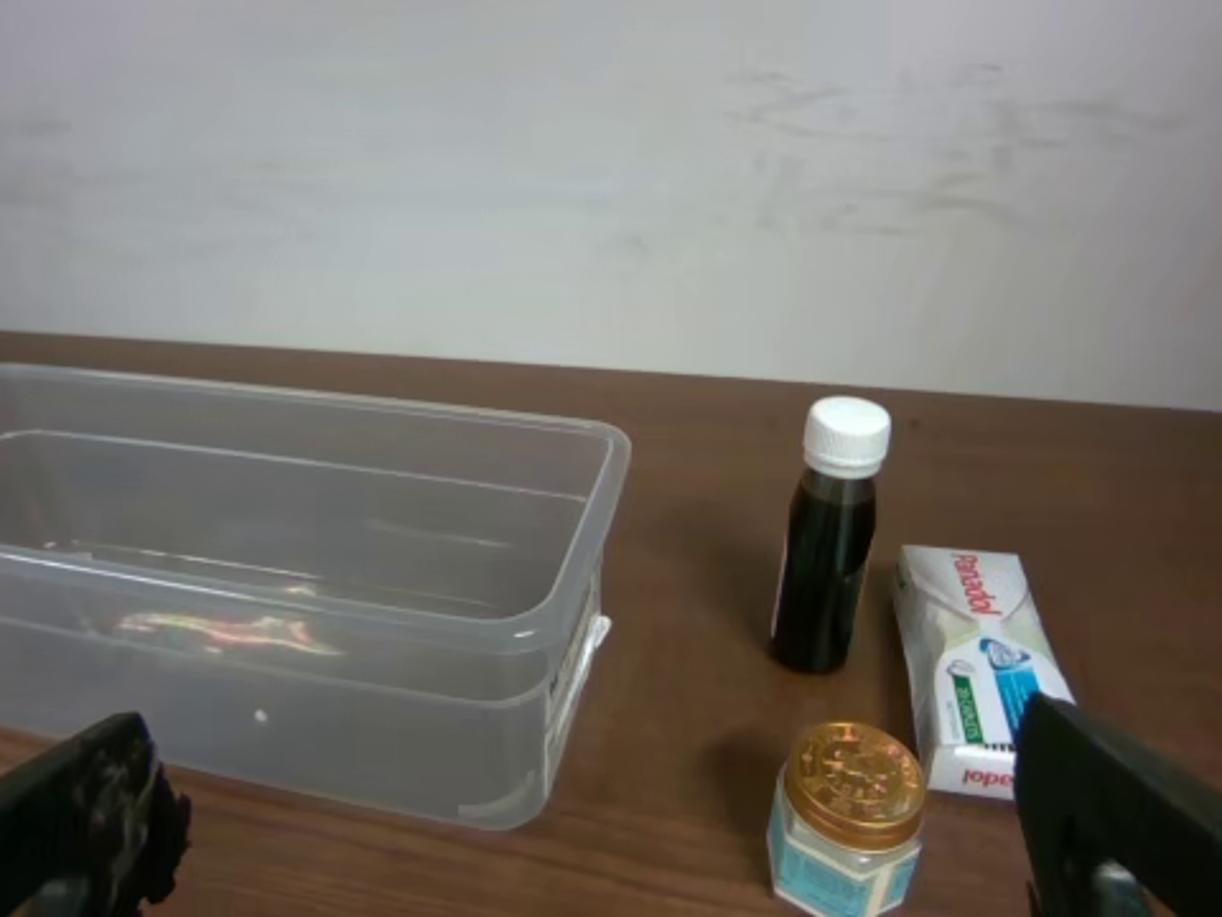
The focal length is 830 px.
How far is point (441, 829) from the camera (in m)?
0.28
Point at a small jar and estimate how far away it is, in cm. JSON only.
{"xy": [846, 824], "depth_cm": 22.4}
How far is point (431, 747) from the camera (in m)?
0.27
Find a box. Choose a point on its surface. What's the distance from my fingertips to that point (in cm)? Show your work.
Where the fingertips would meet: pixel (550, 759), depth: about 9.5 cm
Box: pixel (981, 663), depth: about 30.5 cm
Forward = object depth - fingertip depth = 30.5 - 9.5 = 21.0 cm
Right of the fingertips: about 15.9 cm
Down from the fingertips: about 4.2 cm
Distance = sqrt(forward^2 + right^2 + down^2) = sqrt(21.0^2 + 15.9^2 + 4.2^2) = 26.7 cm
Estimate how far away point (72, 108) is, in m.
0.64
